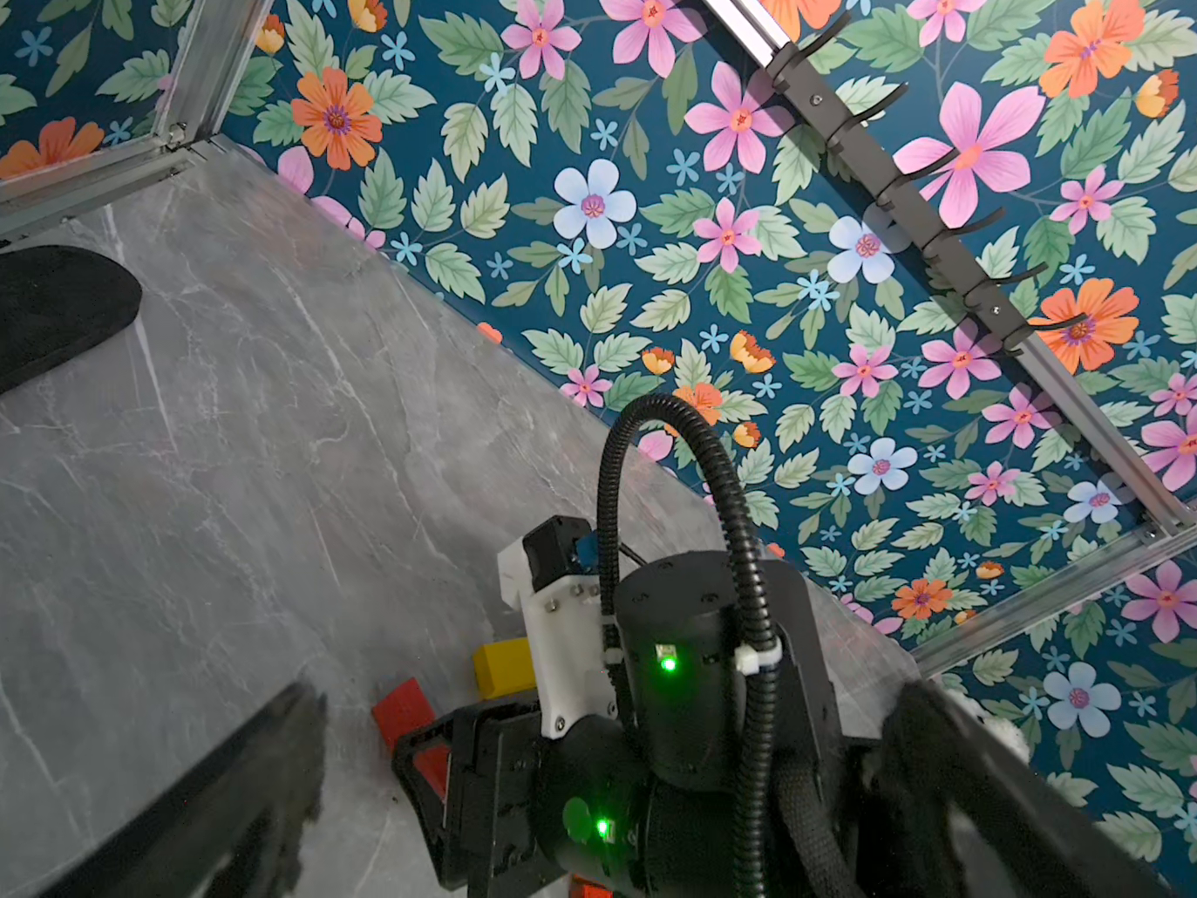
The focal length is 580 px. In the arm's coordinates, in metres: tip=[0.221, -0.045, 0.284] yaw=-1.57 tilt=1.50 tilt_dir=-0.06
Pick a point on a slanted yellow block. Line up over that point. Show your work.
Slanted yellow block: pixel (500, 660)
Where the gripper would land: below the picture
Offset right in the picture ≈ 0.116 m
Offset up in the picture ≈ 0.189 m
Picture right, in the arm's axes = (cos(yaw), sin(yaw)) = (cos(-1.57), sin(-1.57)) = (0.001, -1.000)
Picture up, in the arm's axes = (-sin(yaw), cos(yaw)) = (1.000, 0.001)
Move = offset right × picture right + offset up × picture up = 0.116 × (0.001, -1.000) + 0.189 × (1.000, 0.001) = (0.189, -0.116) m
Goal = tip + move = (0.221, -0.045) + (0.189, -0.116) = (0.410, -0.161) m
Length of the move = √(0.189² + (-0.116)²) = 0.222 m
Lined up to begin with (within 0.02 m)? 0.222 ≥ 0.02, so no
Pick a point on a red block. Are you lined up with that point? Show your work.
Red block: pixel (401, 710)
Where the gripper would land: below the picture
Offset right in the picture ≈ 0.060 m
Offset up in the picture ≈ 0.135 m
Picture right, in the arm's axes = (cos(yaw), sin(yaw)) = (cos(-1.57), sin(-1.57)) = (0.001, -1.000)
Picture up, in the arm's axes = (-sin(yaw), cos(yaw)) = (1.000, 0.001)
Move = offset right × picture right + offset up × picture up = 0.060 × (0.001, -1.000) + 0.135 × (1.000, 0.001) = (0.135, -0.060) m
Goal = tip + move = (0.221, -0.045) + (0.135, -0.060) = (0.356, -0.105) m
Length of the move = √(0.135² + (-0.060)²) = 0.148 m
Lined up (within 0.02 m)? 0.148 ≥ 0.02, so no
